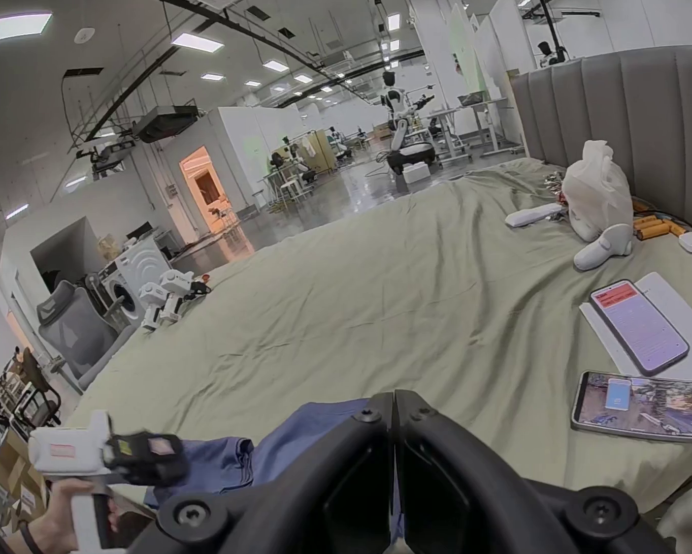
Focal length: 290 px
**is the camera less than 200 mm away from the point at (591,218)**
no

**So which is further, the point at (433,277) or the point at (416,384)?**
the point at (433,277)

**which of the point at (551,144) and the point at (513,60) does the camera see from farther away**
the point at (513,60)

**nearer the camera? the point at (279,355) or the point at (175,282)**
the point at (279,355)

